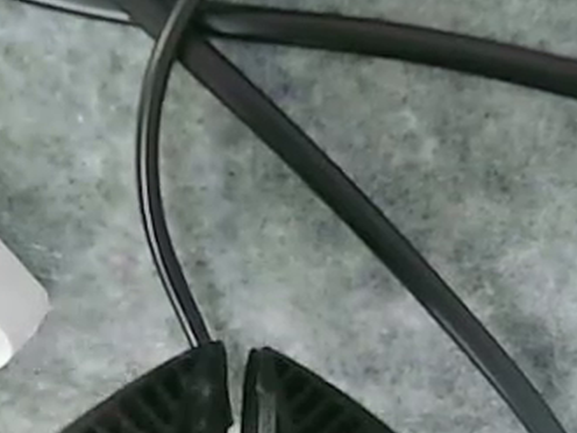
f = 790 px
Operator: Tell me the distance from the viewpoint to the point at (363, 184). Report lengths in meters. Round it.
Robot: Roughly 0.13 m.
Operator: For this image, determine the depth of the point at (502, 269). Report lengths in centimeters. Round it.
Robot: Depth: 14 cm.
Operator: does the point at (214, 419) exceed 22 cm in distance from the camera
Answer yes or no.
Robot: No
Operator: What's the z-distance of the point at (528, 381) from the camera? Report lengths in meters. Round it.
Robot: I'd say 0.13 m.
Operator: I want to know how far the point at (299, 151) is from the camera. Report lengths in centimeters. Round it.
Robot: I'd say 12 cm.
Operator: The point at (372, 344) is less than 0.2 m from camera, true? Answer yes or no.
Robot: Yes
